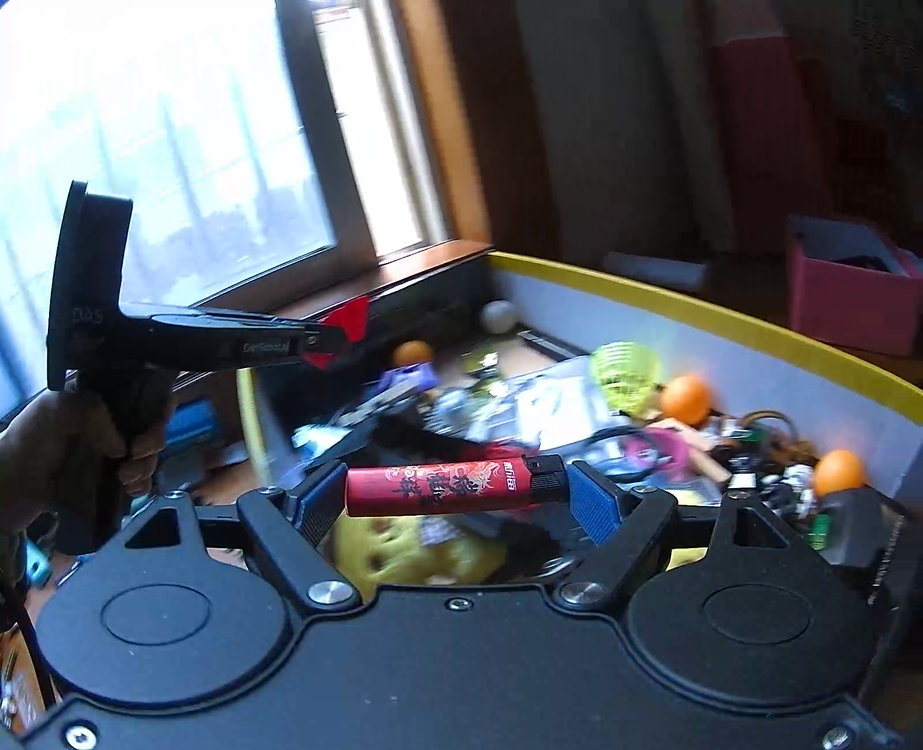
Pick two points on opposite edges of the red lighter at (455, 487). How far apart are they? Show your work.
True size ≈ 1.6 cm
Edge pixels: (454, 463), (458, 512)
Size in the image = √((458 - 454)² + (512 - 463)²) = 49 px
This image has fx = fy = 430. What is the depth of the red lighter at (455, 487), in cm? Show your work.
Depth = focal length · true size / size in the image = 430 · 1.6 / 49 = 14.0 cm
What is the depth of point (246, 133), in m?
0.452
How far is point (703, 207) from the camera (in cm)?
62.9
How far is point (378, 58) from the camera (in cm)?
58.4
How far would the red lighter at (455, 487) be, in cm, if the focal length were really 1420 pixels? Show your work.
Depth = focal length · true size / size in the image = 1420 · 1.6 / 49 = 46.4 cm
